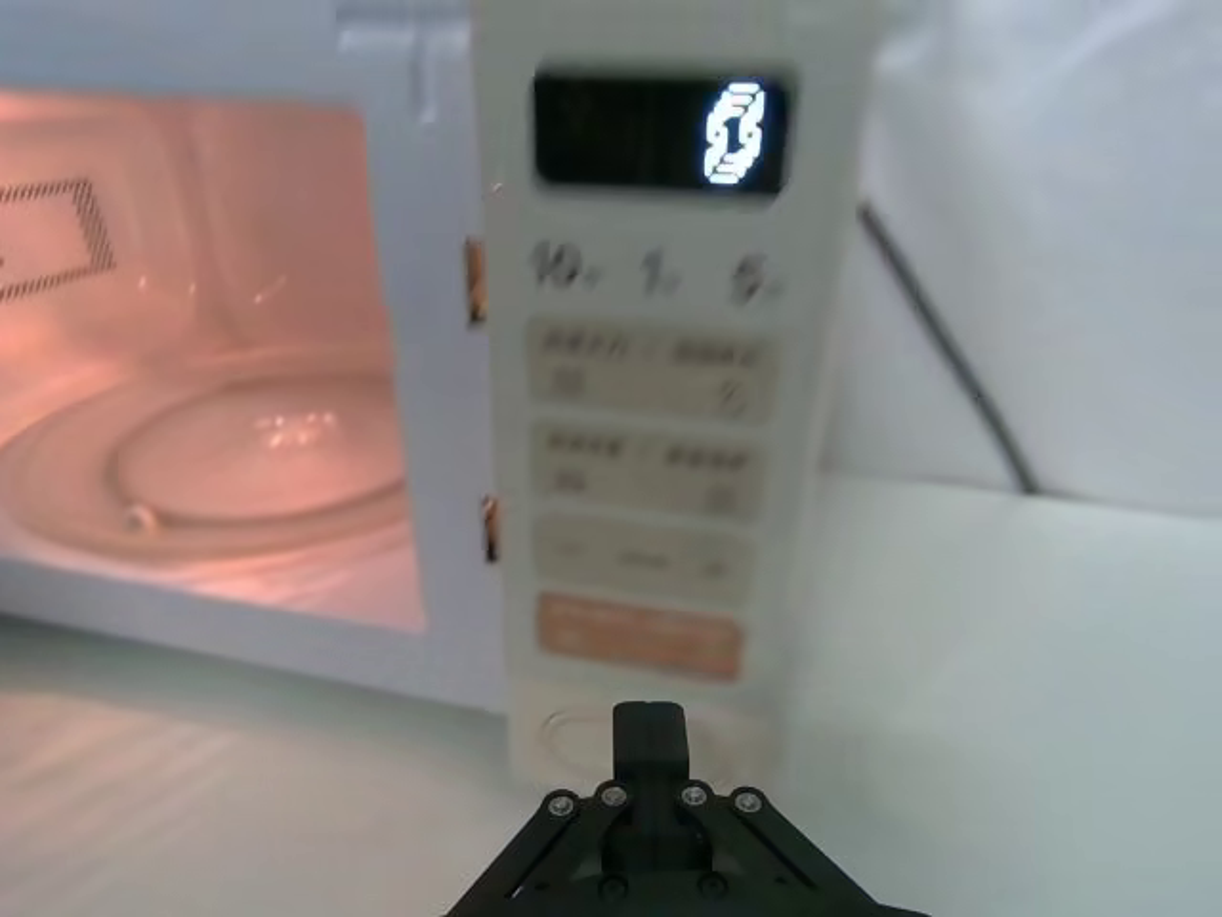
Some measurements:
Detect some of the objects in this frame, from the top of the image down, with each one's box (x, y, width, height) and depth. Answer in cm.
white microwave oven: [0, 0, 504, 709]; 42.2 cm
glass turntable plate: [0, 352, 405, 208]; 38.0 cm

